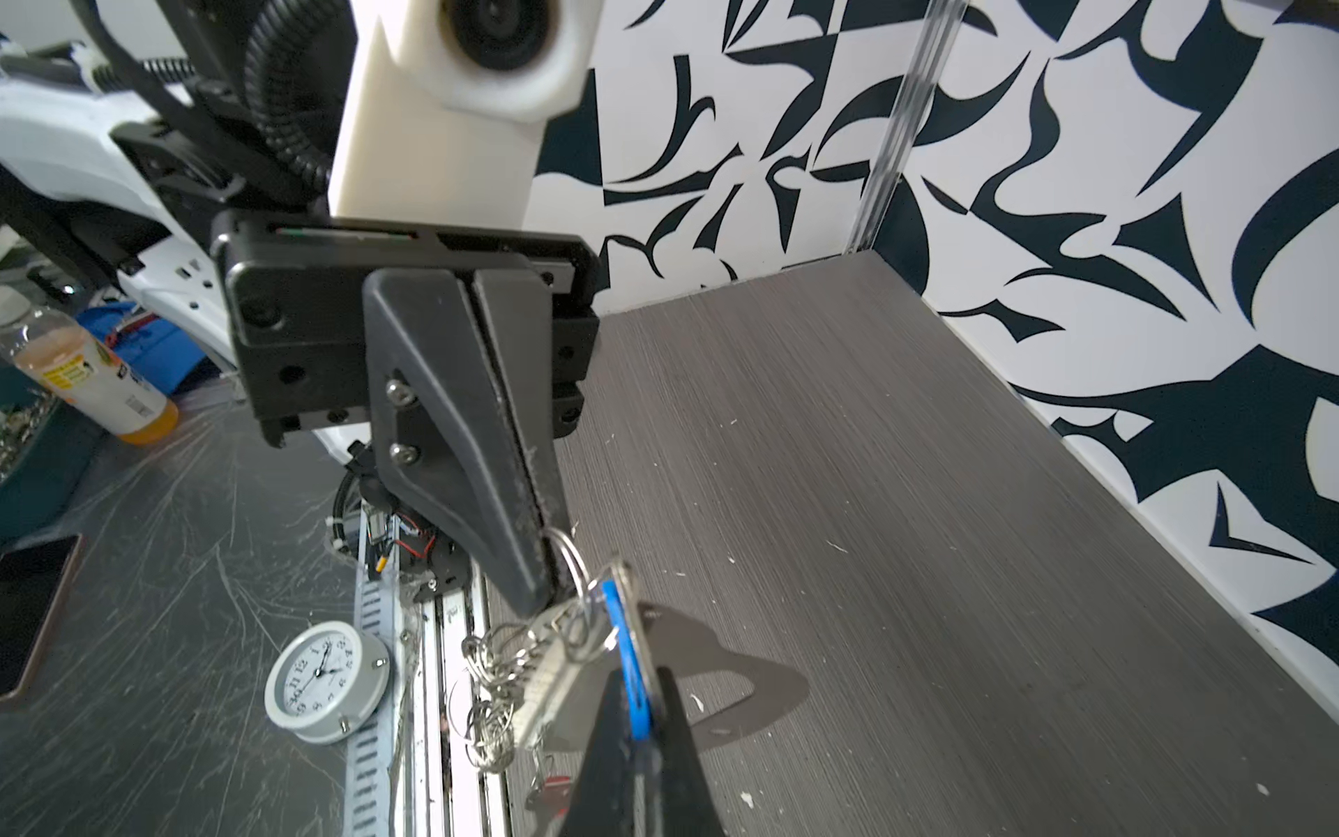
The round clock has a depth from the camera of 40.4 cm.
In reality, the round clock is 9.4 cm wide.
